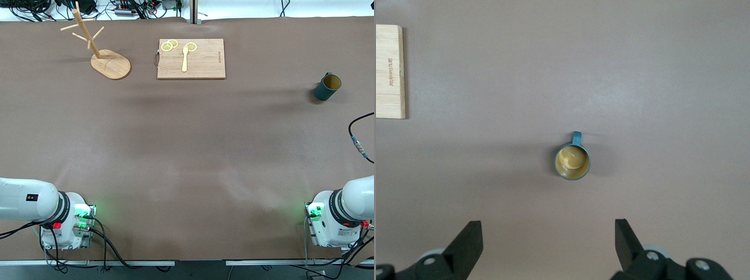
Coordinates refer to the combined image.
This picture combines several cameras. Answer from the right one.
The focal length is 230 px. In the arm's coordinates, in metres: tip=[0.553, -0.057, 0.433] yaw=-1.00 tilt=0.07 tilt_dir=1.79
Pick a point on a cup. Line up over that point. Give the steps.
Cup: at (572, 162)
Where the gripper would land: (570, 149)
Gap right in the image: about 0.006 m
Gap up in the image: about -0.036 m
Image right, in the arm's axes = (cos(yaw), sin(yaw)) = (cos(-1.00), sin(-1.00)) = (0.540, -0.841)
Image up, in the arm's axes = (-sin(yaw), cos(yaw)) = (0.841, 0.540)
Move = gap right * image right + gap up * image up = 0.006 * (0.540, -0.841) + (-0.036) * (0.841, 0.540) = (-0.027, -0.024) m
Target = tip + move = (0.553, -0.057) + (-0.027, -0.024) = (0.526, -0.081) m
Distance to move = sqrt((-0.027)^2 + (-0.024)^2) = 0.036 m
Lined up to begin with (within 0.02 m)? 0.036 >= 0.02, so no
